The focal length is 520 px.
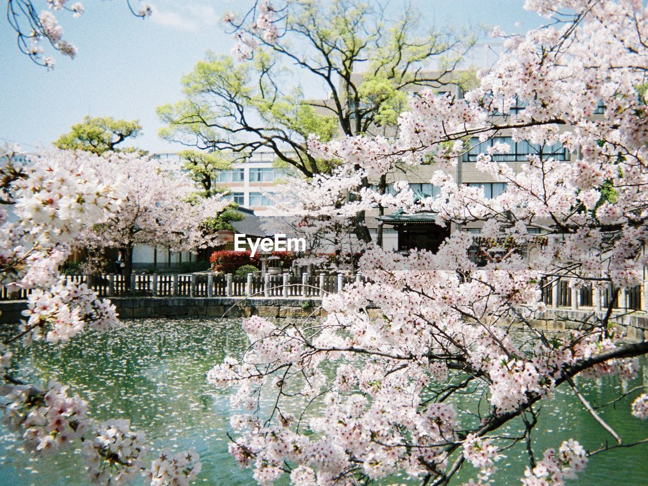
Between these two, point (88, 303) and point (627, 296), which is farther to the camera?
point (627, 296)

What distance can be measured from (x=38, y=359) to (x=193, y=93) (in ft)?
35.1

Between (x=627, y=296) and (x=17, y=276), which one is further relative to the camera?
(x=627, y=296)

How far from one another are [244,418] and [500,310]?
180 centimetres

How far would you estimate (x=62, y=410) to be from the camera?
1783 mm

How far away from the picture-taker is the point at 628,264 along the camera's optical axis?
8.67 feet

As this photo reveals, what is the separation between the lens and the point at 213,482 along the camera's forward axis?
4.94 meters

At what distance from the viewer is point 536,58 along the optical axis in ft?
9.43

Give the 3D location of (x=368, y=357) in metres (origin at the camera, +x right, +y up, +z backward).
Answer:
(0.33, -0.85, -3.83)

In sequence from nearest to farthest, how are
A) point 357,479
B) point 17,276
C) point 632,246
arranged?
point 17,276 < point 632,246 < point 357,479

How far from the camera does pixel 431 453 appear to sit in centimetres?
280

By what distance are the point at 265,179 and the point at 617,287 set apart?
140 feet

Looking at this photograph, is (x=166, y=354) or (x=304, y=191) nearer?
(x=166, y=354)

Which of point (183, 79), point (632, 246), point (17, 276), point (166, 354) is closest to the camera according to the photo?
point (17, 276)

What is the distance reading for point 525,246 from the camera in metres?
3.91

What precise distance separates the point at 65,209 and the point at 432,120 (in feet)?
6.78

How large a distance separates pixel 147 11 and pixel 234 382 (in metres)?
2.91

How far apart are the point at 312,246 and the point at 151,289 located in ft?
19.9

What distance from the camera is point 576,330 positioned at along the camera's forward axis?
3131 millimetres

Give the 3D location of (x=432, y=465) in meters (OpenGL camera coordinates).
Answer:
(0.55, -1.13, -2.63)

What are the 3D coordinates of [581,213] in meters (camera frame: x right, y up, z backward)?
(1.72, 0.19, -3.43)

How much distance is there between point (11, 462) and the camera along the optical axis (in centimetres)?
530

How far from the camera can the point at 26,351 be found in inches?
431
